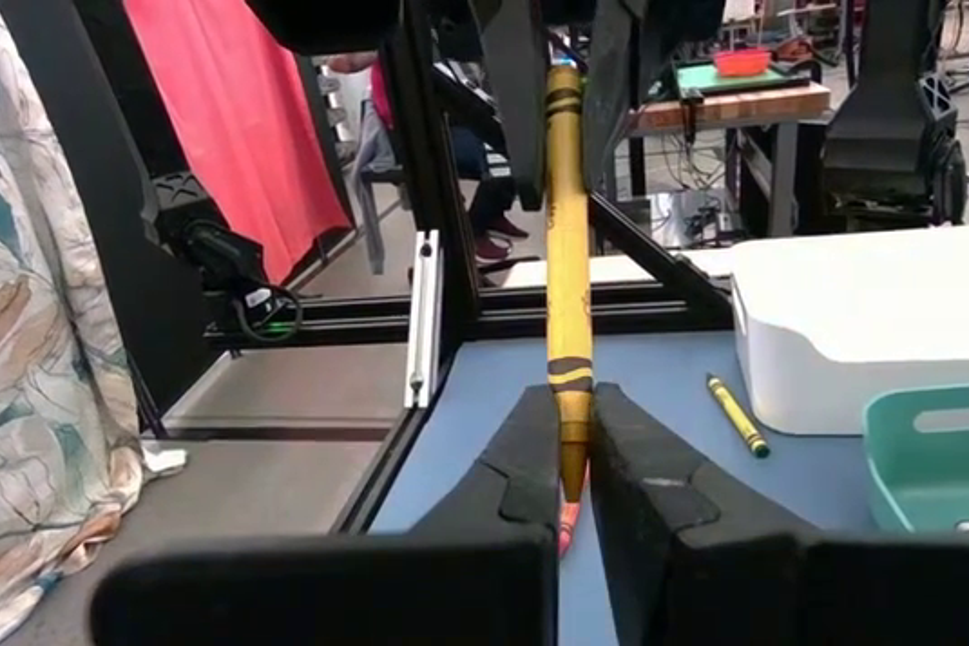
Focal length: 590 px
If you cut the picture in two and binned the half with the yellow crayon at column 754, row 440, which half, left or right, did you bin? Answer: Right
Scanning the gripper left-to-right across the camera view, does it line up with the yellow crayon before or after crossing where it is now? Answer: After
